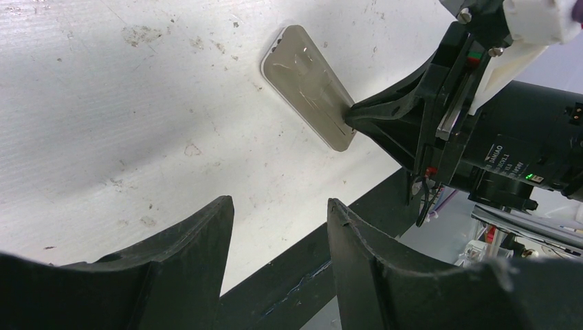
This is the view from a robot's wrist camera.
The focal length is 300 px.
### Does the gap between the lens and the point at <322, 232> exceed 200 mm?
Yes.

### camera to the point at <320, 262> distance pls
369 mm.

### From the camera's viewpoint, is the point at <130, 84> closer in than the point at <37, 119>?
No.

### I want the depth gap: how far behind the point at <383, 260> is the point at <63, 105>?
90 mm.

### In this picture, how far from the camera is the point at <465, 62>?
159 mm.

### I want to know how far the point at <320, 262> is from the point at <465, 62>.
278 mm.

